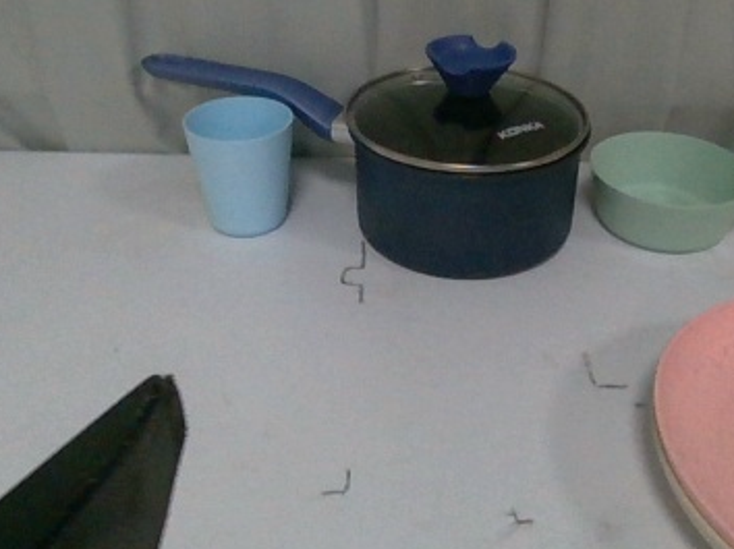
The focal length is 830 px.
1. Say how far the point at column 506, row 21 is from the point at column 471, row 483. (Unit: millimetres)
348
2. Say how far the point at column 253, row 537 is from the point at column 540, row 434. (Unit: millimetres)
155
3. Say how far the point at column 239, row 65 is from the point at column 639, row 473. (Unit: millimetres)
414
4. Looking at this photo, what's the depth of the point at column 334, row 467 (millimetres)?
430
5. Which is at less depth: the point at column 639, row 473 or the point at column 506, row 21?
point at column 639, row 473
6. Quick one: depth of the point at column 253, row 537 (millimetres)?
398
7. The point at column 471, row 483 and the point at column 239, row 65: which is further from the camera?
point at column 239, row 65
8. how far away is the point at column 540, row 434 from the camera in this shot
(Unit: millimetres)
442
